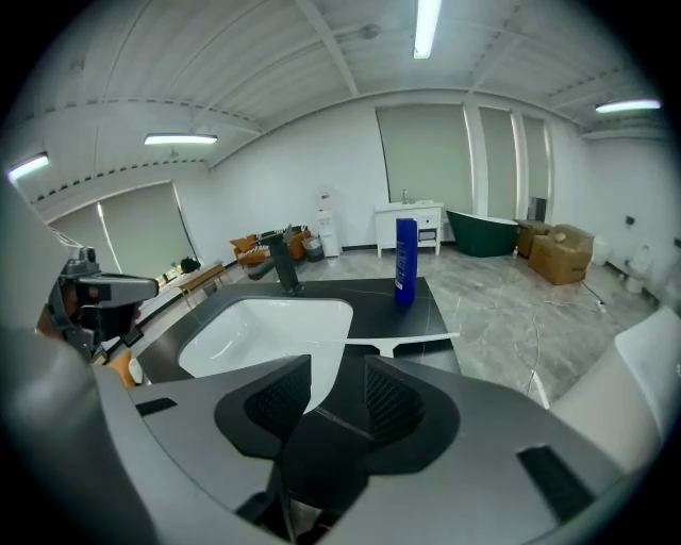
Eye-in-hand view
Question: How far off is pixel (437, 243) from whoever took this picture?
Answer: ~84.9 in

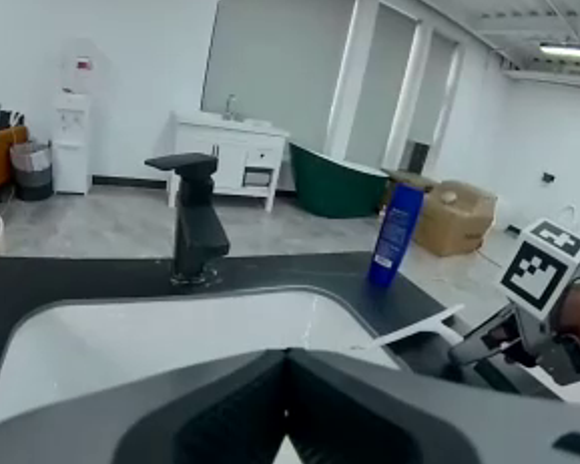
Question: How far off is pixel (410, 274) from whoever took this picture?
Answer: ~89.0 in

